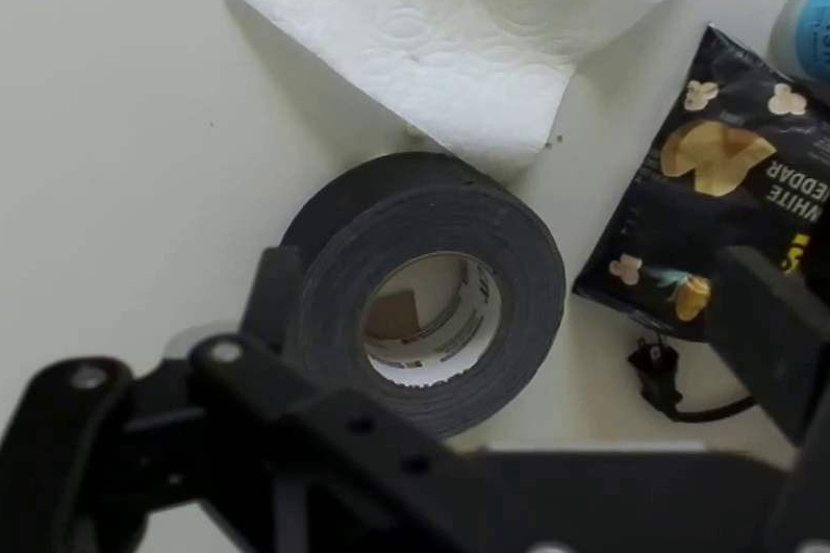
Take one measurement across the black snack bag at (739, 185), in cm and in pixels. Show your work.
Actual size ≈ 15.7 cm
Opposite edges: (664, 331), (794, 82)
Size in the image = sqrt((794 - 664)^2 + (331 - 82)^2) = 281 px
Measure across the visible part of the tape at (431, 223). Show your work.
Actual size ≈ 15.7 cm
Opposite edges: (291, 225), (551, 346)
Size in the image = sqrt((551 - 291)^2 + (346 - 225)^2) = 287 px
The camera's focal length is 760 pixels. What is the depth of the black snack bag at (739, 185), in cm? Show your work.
Depth = focal length * actual size / size in the image = 760 * 15.7 / 281 = 42.5 cm
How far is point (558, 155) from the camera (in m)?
0.447
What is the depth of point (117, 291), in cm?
40.0
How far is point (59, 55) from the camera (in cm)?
36.1
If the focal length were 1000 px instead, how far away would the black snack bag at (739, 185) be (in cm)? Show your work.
Depth = focal length * actual size / size in the image = 1000 * 15.7 / 281 = 55.9 cm
